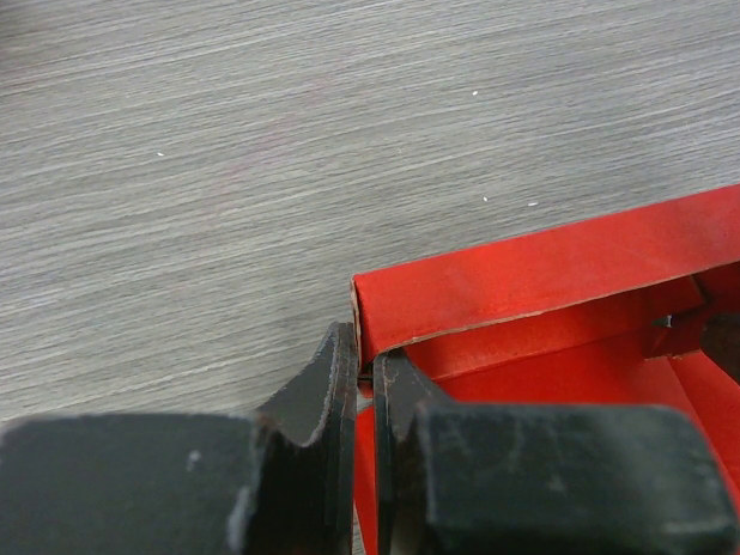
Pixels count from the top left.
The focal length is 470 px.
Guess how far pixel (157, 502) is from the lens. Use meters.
0.030
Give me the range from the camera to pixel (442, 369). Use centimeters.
17.8
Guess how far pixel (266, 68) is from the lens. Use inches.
9.3
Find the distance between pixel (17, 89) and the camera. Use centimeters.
23.2
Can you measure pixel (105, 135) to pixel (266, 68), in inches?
3.3
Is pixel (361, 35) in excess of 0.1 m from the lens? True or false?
true
